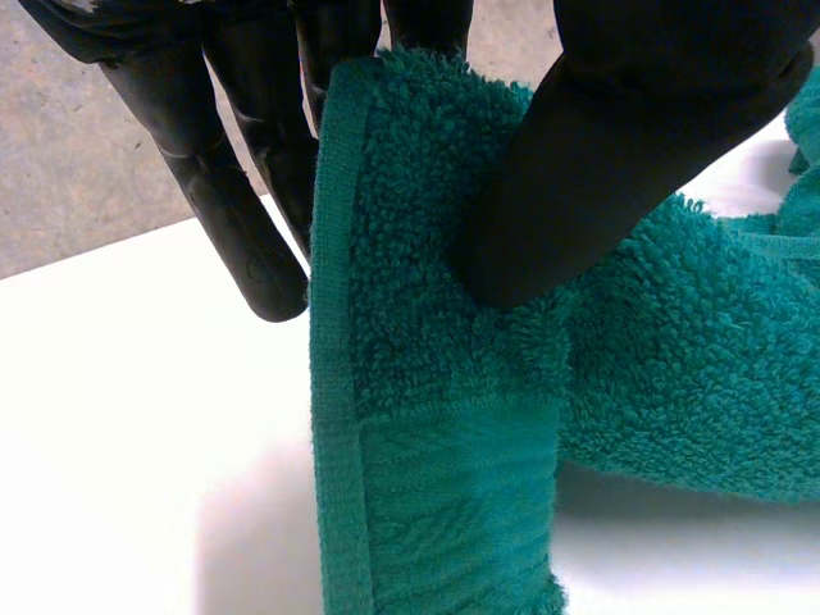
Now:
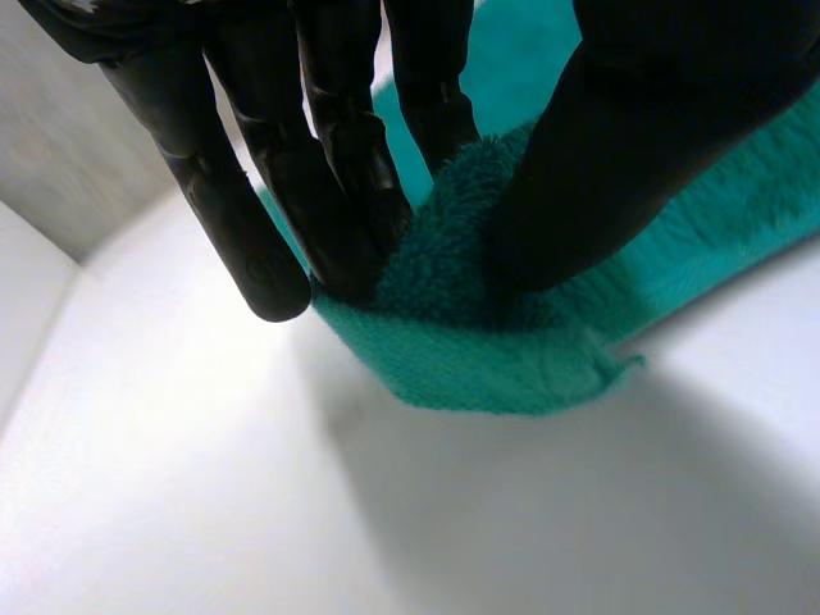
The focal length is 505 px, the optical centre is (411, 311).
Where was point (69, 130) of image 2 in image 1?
out of view
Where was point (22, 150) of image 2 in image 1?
out of view
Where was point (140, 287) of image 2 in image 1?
out of view
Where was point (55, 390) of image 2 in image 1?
out of view
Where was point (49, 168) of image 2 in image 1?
out of view
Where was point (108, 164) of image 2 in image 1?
out of view
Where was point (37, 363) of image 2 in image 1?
out of view
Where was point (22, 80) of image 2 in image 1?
out of view
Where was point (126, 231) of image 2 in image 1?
out of view
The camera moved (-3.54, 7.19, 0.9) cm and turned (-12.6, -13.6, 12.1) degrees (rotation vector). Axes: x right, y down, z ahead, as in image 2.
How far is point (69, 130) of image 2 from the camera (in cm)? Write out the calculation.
In image 1: out of view, so can't triangulate
Estimated depth ≈ 58.3 cm
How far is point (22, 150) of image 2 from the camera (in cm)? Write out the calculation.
In image 1: out of view, so can't triangulate
Estimated depth ≈ 57.7 cm
